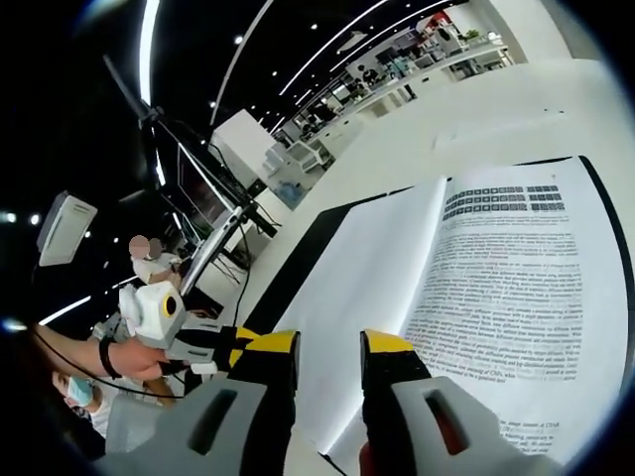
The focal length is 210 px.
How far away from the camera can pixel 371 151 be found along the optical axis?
1.753 feet

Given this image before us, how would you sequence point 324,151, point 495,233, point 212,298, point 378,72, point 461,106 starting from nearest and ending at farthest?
point 495,233
point 461,106
point 212,298
point 324,151
point 378,72

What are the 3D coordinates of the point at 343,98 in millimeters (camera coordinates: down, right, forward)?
(-3606, 456, 4339)

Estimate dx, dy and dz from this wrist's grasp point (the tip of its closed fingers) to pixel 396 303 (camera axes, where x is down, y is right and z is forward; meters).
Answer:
(-0.012, 0.053, 0.033)

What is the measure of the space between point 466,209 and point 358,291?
0.437 ft

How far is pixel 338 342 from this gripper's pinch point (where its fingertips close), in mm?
56

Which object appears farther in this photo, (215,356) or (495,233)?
(215,356)

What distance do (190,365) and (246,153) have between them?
454.6 centimetres

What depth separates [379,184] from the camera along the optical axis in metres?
0.356

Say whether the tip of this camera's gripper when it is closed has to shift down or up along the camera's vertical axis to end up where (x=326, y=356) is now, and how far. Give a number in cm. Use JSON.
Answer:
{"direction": "down", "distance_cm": 4.1}

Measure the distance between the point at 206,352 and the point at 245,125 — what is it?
4.996 m

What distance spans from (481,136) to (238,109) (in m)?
5.305

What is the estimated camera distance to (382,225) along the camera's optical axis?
256mm

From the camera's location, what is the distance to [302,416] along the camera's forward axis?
0.134 meters

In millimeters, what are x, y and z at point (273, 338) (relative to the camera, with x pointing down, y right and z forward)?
(48, -26, 95)

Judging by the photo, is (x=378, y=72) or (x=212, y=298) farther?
(x=378, y=72)

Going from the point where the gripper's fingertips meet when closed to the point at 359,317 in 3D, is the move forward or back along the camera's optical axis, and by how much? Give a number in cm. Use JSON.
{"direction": "forward", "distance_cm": 5.3}

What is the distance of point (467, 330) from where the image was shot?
0.330 feet

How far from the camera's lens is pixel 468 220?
152mm

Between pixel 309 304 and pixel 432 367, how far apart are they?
6.80 inches

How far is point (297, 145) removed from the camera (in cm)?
299.2

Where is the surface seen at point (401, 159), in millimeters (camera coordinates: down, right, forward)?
(-164, 148, 369)

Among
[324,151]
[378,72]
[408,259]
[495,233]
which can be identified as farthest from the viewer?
[378,72]

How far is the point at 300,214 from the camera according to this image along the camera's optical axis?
0.558m

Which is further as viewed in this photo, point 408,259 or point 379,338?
point 408,259

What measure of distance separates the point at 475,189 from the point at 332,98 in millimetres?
5405

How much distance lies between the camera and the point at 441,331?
11.4cm
